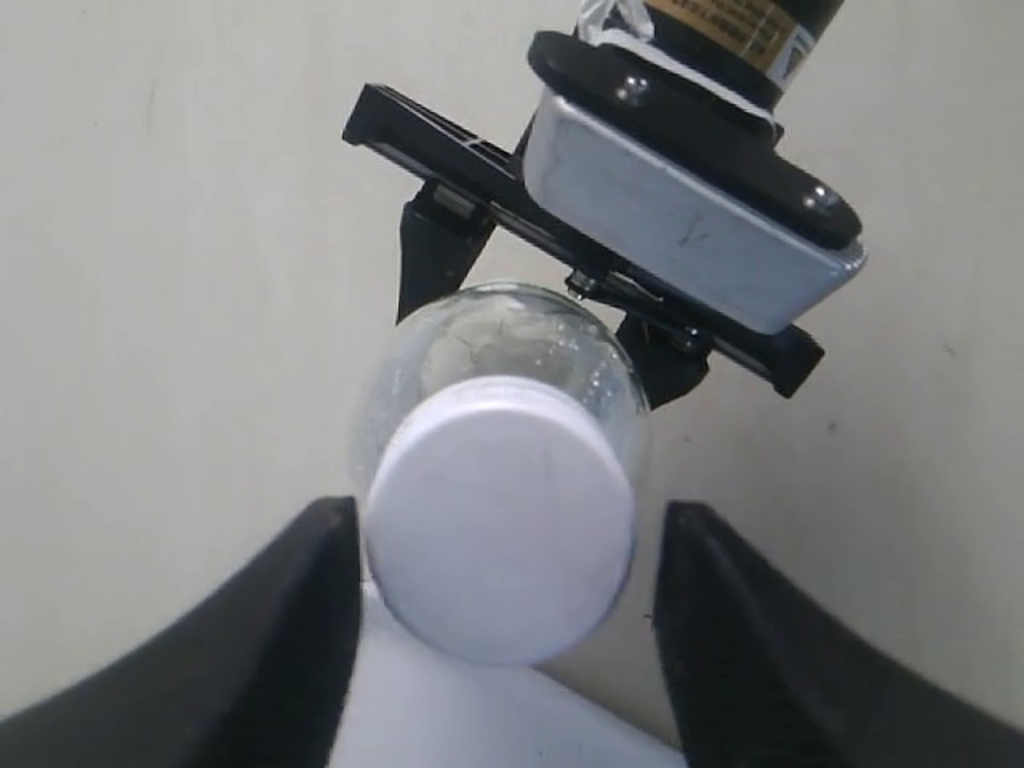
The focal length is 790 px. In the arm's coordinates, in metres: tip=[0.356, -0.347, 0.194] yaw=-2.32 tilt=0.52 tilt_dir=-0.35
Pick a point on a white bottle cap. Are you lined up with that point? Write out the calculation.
White bottle cap: at (500, 520)
Where the gripper would land: (519, 558)
Error right in the image ≈ 0.000 m
Error up in the image ≈ 0.006 m
Image right, in the arm's axes = (cos(yaw), sin(yaw)) = (cos(-2.32), sin(-2.32)) = (-0.681, -0.732)
Image up, in the arm's axes = (-sin(yaw), cos(yaw)) = (0.732, -0.681)
Move = error right * image right + error up * image up = 0.000 * (-0.681, -0.732) + 0.006 * (0.732, -0.681) = (0.004, -0.004) m
Target = tip + move = (0.356, -0.347) + (0.004, -0.004) = (0.360, -0.351) m
Length of the move = sqrt(0.004^2 + (-0.004)^2) = 0.006 m
Lined up (within 0.02 m)? 0.006 < 0.02, so yes
